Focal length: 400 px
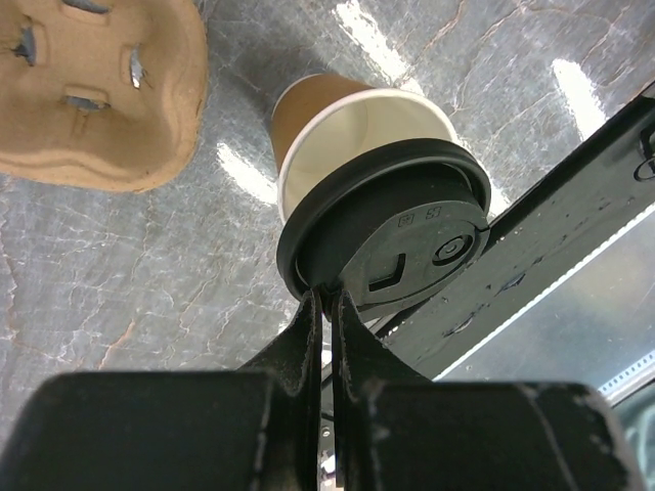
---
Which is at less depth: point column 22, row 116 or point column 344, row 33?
point column 22, row 116
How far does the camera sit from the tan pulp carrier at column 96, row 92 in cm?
20.4 centimeters
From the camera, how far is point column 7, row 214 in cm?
22.9 centimeters
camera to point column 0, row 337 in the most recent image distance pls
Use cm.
27.3 centimeters
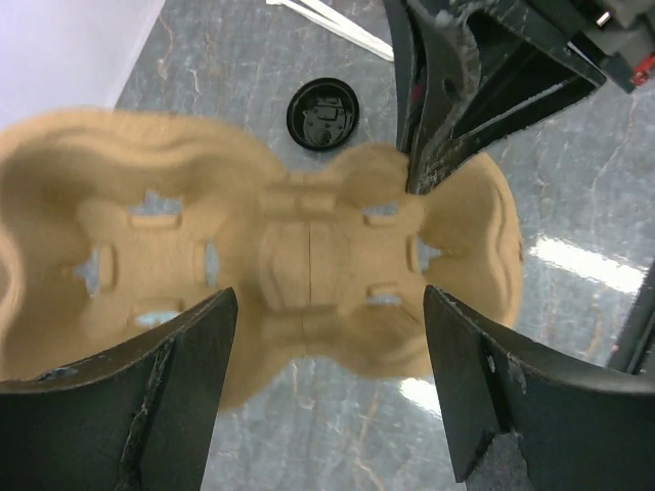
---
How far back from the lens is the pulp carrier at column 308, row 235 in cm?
14.9 centimeters
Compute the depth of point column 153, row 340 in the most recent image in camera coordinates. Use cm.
9.4 centimeters
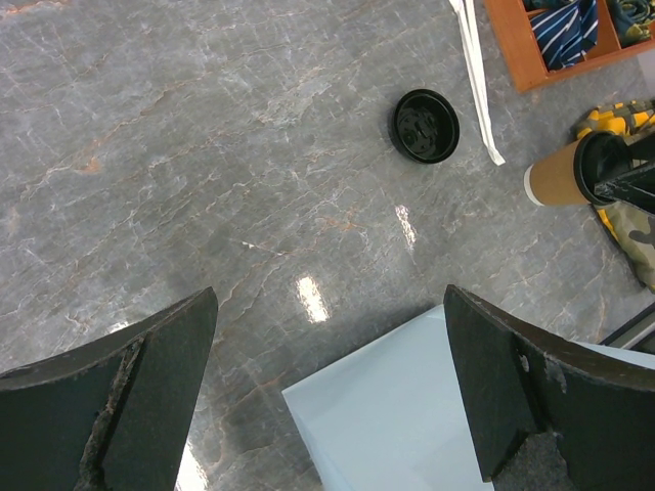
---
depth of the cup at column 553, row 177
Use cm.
50.3 centimeters
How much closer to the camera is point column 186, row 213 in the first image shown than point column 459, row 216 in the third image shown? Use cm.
24.7 centimeters
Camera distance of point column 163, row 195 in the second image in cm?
15.2 centimeters
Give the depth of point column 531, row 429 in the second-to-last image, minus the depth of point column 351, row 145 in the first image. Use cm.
-20.0 centimeters
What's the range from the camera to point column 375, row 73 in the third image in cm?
48.2 centimeters
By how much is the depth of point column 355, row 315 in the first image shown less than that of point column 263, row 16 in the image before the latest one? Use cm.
42.8 centimeters
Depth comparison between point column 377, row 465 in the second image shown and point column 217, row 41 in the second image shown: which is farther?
point column 217, row 41 in the second image shown
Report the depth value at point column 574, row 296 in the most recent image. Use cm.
57.2 centimeters
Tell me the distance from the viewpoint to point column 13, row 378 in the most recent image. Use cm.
6.9 centimeters
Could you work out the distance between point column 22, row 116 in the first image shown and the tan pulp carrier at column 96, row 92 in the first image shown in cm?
3.5 centimeters
